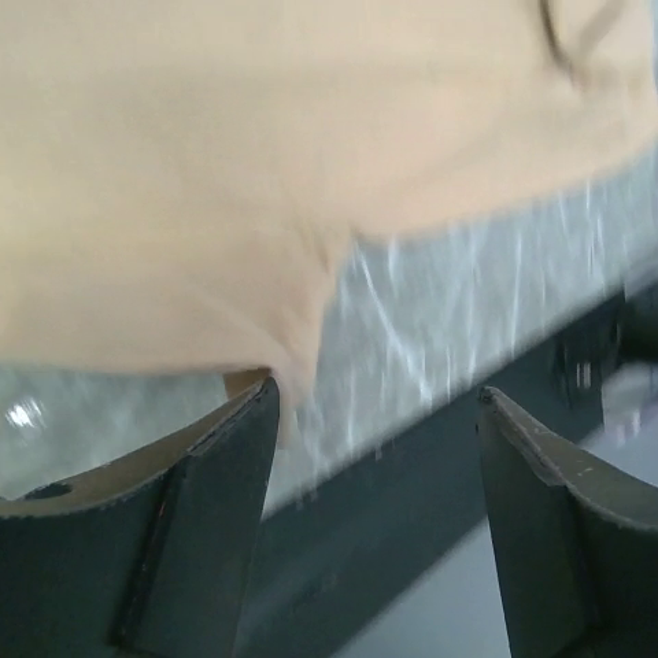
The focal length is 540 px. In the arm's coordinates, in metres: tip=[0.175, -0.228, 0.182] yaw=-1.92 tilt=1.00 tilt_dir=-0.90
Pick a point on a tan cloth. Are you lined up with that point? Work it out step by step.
Tan cloth: pixel (178, 163)
Spot straight below the gripper: (186, 343)
Offset right in the picture ≈ -0.003 m
Offset up in the picture ≈ 0.092 m
Picture right, in the arm's axes = (cos(yaw), sin(yaw)) = (cos(-1.92), sin(-1.92)) = (-0.342, -0.940)
Picture up, in the arm's axes = (-sin(yaw), cos(yaw)) = (0.940, -0.342)
Move = offset right * picture right + offset up * picture up = -0.003 * (-0.342, -0.940) + 0.092 * (0.940, -0.342) = (0.088, -0.029) m
New position = tip + move = (0.175, -0.228) + (0.088, -0.029) = (0.263, -0.257) m
Distance to move = sqrt(0.088^2 + (-0.029)^2) = 0.093 m
Lined up (within 0.02 m)? 0.093 >= 0.02, so no
